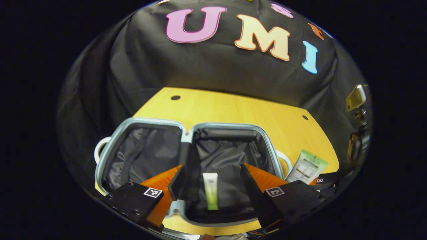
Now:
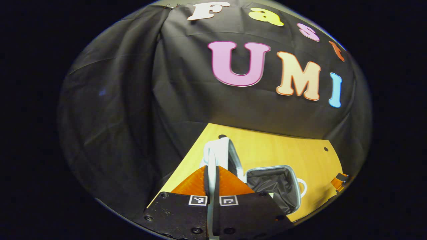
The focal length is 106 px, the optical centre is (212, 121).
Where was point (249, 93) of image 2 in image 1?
[204, 49]
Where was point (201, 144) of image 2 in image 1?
[150, 108]
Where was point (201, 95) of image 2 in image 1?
[153, 58]
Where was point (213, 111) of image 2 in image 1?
[168, 74]
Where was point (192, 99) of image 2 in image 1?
[146, 64]
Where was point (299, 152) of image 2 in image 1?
[273, 117]
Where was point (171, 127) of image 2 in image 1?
[129, 99]
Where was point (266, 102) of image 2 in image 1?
[224, 57]
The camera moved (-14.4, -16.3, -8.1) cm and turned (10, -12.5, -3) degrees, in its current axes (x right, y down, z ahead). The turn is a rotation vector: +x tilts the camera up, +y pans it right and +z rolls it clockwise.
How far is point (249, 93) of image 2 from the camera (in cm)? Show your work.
Same point in image 1: (204, 49)
Lens distortion: too large to triangulate
Depth by eye ≈ 58.6 cm
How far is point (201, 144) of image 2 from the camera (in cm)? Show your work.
Same point in image 1: (150, 108)
Lens distortion: too large to triangulate
Depth by eye ≈ 64.9 cm
